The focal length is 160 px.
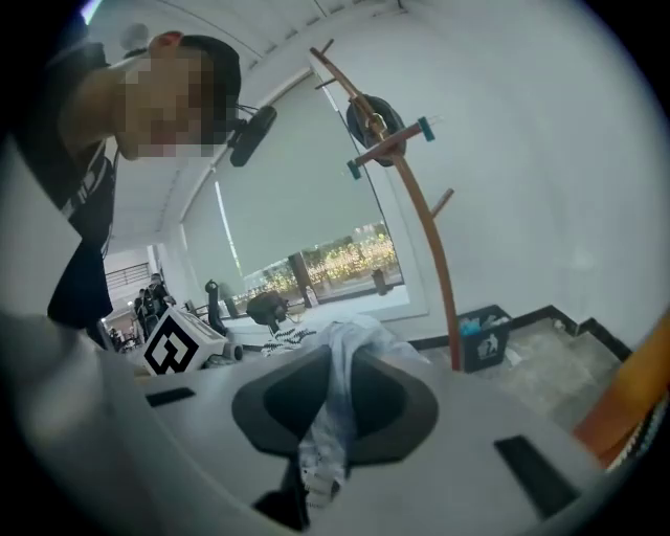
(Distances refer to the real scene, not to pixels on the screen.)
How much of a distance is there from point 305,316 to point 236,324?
1.279 metres

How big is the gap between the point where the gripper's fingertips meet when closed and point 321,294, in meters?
1.434

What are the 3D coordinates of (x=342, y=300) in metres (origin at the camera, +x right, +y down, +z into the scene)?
(0.037, 0.274, 1.362)

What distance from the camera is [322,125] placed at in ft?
3.295

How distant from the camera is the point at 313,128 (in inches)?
40.77

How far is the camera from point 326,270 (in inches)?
56.60

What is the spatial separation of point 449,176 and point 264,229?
1521 millimetres

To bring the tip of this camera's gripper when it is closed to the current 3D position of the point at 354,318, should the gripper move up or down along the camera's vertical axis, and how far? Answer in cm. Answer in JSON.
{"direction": "down", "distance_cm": 23.4}

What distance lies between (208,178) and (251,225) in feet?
4.180

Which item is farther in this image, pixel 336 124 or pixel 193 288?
pixel 193 288

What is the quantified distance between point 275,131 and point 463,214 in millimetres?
1675

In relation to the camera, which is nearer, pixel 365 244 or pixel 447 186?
pixel 447 186

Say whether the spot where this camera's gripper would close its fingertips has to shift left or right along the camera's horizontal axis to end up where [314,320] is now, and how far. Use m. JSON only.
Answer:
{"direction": "left", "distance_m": 0.158}

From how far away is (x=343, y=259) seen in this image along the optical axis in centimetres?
134.9

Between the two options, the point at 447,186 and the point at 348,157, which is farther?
the point at 348,157

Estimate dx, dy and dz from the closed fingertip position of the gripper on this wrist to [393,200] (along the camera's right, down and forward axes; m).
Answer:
(0.303, -0.429, 0.690)

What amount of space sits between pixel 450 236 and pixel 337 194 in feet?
2.622

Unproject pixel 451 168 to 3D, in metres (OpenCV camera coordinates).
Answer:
(0.589, -0.530, 0.638)

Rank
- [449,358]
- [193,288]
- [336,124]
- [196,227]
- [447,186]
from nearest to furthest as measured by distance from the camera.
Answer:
[447,186] < [449,358] < [336,124] < [196,227] < [193,288]

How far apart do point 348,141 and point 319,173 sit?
0.318 meters

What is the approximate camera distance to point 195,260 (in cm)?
226.7

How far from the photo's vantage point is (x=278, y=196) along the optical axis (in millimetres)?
1289

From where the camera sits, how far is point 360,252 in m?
1.276

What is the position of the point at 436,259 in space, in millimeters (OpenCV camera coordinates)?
(266, -29, 393)

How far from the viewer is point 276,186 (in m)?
1.280

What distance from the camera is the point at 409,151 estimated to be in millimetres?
698

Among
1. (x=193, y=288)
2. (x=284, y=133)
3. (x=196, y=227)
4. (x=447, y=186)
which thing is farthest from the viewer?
(x=193, y=288)
